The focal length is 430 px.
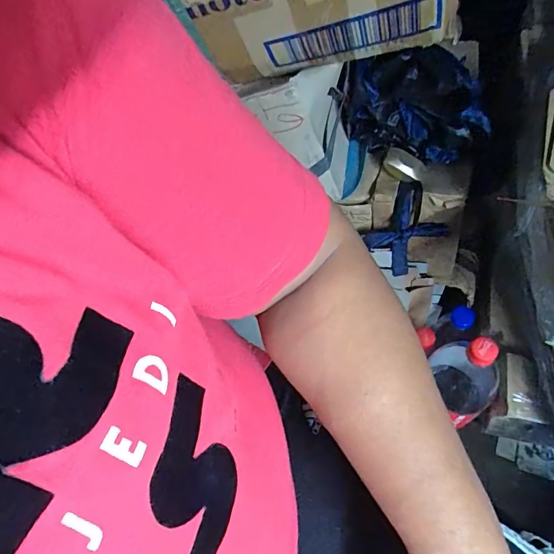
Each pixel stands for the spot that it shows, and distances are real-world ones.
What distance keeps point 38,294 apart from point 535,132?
0.48m

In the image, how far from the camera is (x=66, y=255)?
133 millimetres

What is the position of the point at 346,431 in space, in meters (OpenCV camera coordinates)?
(0.039, 0.086, 0.232)

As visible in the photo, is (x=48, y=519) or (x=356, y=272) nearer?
(x=48, y=519)

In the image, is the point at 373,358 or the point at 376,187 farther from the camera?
the point at 376,187

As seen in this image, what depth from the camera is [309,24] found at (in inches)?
14.85

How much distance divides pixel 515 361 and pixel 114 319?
54.7cm

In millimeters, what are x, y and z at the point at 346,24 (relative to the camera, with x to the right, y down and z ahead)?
(63, -224, 382)

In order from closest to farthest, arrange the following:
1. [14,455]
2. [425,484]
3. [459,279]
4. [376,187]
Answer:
[14,455]
[425,484]
[376,187]
[459,279]

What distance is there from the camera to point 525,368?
532 mm

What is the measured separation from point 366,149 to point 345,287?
35.9 cm

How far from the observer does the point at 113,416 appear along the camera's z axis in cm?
13.2

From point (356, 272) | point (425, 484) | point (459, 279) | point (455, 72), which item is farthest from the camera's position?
point (459, 279)

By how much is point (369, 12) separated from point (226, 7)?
0.12 metres

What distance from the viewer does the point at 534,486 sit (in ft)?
2.12

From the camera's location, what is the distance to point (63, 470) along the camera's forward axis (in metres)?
0.12

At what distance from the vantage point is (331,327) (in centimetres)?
22.9

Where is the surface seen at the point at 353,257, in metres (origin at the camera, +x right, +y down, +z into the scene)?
(0.045, -0.011, 0.245)

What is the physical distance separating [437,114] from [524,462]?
562 mm

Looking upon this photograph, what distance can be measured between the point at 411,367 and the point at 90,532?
16.6 cm

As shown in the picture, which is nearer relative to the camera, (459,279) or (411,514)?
(411,514)

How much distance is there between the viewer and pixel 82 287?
0.453 ft

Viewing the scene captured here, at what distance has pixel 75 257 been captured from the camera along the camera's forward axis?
0.445ft
